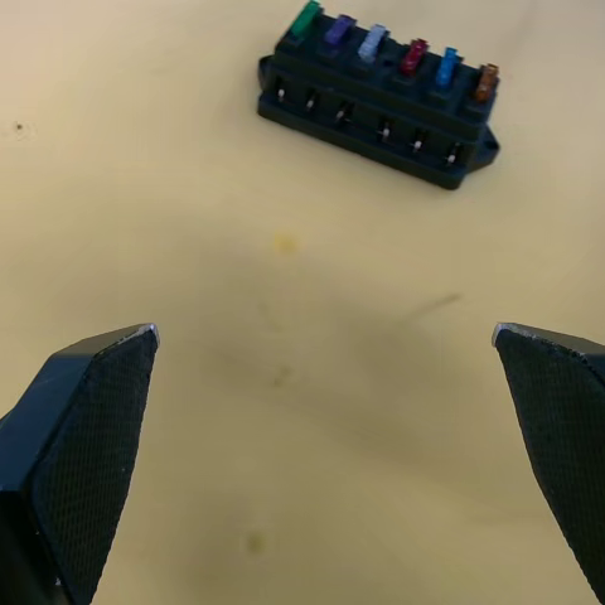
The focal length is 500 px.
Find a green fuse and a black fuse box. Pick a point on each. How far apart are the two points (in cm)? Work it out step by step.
Green fuse: pixel (300, 25), depth ≈ 19.8 cm
Black fuse box: pixel (339, 82), depth ≈ 19.6 cm
Difference in the image plane ≈ 2.8 cm
Depth difference = 19.8 − 19.6 = 0.2 cm
Distance = √(difference in the image plane² + depth difference²) = √(2.8² + 0.2²) = 2.8 cm
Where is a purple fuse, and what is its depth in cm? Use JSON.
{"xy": [343, 24], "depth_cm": 19.8}
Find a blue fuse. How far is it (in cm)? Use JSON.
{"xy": [368, 51], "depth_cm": 19.2}
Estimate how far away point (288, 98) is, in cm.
20.9
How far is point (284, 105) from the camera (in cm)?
20.8
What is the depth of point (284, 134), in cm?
21.6
